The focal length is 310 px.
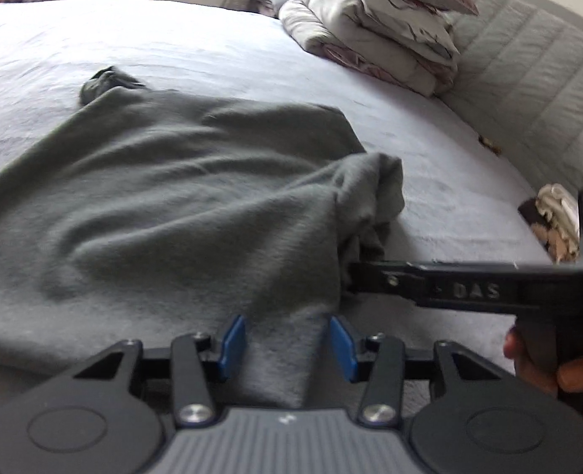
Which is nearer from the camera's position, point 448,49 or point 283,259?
point 283,259

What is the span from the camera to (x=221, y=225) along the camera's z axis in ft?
0.57

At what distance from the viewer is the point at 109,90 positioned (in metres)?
0.23

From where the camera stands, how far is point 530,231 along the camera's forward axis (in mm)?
474

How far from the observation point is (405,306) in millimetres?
226

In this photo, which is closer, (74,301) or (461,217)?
(74,301)

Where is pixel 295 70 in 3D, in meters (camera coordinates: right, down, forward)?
(0.009, -0.357, 0.607)

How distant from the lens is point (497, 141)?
81.9 centimetres

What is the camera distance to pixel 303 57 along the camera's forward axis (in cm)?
73.2

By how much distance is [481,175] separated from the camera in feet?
1.84

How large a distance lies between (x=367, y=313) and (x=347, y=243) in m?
0.05

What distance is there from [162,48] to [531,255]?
29.73 inches

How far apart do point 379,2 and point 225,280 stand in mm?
884

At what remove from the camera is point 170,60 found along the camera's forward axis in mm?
443

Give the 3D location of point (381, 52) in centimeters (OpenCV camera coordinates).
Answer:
(27.2, -56.1, 80.7)

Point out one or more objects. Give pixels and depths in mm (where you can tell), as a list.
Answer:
- dark grey garment [164, 186]: 210 mm
- quilted headboard [542, 77]
- pale grey bed [164, 35]: 568 mm

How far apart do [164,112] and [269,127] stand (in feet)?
0.33

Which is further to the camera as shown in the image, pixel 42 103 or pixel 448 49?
pixel 448 49
